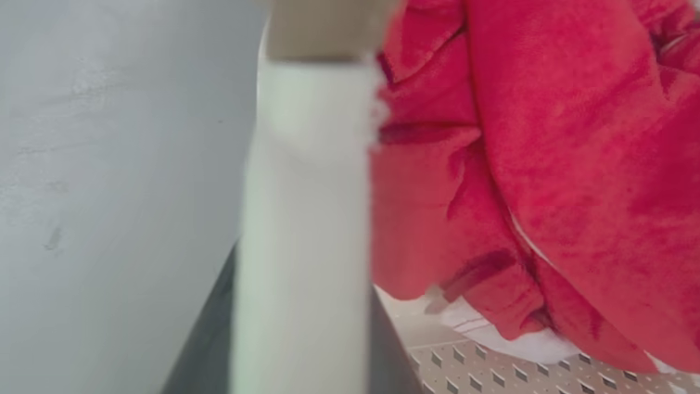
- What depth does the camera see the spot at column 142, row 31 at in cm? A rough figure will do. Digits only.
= 17
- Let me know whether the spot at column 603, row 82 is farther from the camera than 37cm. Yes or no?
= No.
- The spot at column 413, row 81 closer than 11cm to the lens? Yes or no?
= No.
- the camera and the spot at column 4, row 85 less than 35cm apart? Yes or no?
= Yes.
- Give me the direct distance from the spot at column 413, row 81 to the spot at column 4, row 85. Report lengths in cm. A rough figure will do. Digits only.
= 16
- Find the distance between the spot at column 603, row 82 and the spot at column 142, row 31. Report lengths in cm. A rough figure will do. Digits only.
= 17
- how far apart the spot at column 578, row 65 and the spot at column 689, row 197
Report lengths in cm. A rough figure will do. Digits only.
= 7
